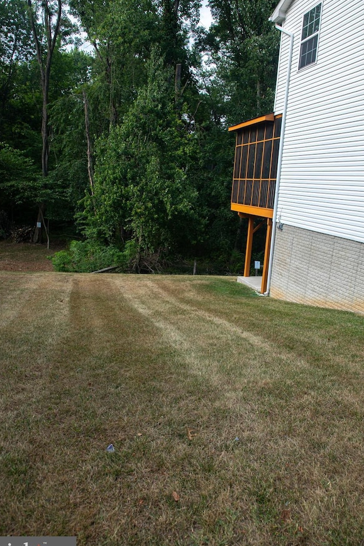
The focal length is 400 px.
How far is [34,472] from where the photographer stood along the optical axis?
3062 mm

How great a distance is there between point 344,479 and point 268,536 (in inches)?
33.1

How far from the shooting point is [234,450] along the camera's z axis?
341 centimetres

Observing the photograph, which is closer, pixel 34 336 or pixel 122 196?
pixel 34 336

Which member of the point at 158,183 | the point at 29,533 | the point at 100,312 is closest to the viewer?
the point at 29,533

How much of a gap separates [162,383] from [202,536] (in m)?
2.10

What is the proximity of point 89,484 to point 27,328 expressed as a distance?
4184mm

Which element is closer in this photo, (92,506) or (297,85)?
(92,506)

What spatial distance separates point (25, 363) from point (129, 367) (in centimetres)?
134

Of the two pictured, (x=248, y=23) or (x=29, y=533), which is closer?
(x=29, y=533)

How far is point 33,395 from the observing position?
4.23m

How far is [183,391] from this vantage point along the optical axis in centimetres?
442

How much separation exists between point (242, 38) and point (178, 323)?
79.3ft

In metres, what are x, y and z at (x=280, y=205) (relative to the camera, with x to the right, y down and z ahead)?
(2.97, -2.06, 12.00)

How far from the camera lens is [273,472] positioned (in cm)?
315

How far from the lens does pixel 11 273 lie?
13733mm

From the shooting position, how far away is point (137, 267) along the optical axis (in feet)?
62.1

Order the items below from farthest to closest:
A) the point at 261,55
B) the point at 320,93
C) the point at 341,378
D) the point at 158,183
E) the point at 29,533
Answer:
the point at 261,55
the point at 158,183
the point at 320,93
the point at 341,378
the point at 29,533

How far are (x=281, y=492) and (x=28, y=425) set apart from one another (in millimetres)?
2277

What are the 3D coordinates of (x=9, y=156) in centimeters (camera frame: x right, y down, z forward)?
(-1037, -700, 2366)

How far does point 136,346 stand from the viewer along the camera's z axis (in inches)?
233

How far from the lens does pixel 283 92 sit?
12.1 meters

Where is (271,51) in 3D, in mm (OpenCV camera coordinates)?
(4806, -11955, 21190)
